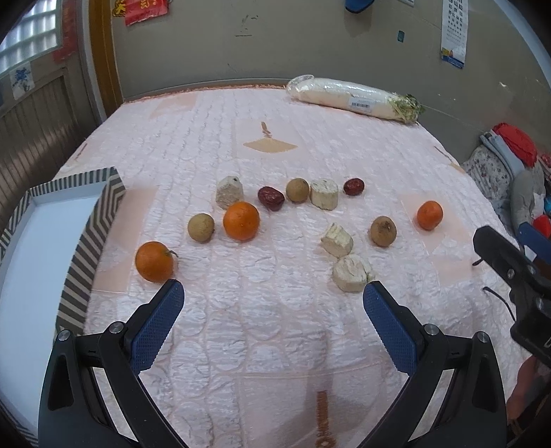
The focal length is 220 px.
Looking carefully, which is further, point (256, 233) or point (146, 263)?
point (256, 233)

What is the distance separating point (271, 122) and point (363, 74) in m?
0.561

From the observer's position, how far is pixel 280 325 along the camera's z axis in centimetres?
14.4

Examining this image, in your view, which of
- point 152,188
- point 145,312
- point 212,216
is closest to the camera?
point 145,312

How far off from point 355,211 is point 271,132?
19.2cm

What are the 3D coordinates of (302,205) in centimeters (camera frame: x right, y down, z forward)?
(2.8, -1.9, 22.3)

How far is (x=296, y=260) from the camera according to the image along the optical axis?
181 millimetres

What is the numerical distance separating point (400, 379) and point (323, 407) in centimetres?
6.5

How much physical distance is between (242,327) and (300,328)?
42mm

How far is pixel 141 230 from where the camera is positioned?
18.8 centimetres

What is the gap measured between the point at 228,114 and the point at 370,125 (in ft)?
0.937

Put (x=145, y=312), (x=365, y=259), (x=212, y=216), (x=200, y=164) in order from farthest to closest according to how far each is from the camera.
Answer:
1. (x=200, y=164)
2. (x=212, y=216)
3. (x=365, y=259)
4. (x=145, y=312)

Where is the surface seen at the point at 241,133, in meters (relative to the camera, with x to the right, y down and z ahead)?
(-0.053, -0.143, 0.320)

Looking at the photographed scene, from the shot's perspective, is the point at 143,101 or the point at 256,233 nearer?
the point at 256,233

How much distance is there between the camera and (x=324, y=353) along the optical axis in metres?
0.132

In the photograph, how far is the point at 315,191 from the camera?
21.4 centimetres

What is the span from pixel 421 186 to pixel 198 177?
1.022ft

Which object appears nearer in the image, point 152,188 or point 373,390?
point 373,390

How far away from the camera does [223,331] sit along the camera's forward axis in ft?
0.453

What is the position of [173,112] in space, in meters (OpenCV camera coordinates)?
(-0.215, -0.236, 0.380)

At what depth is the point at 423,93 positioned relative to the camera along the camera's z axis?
0.644m

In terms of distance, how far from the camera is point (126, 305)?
0.455 ft

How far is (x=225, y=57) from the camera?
21.24 inches
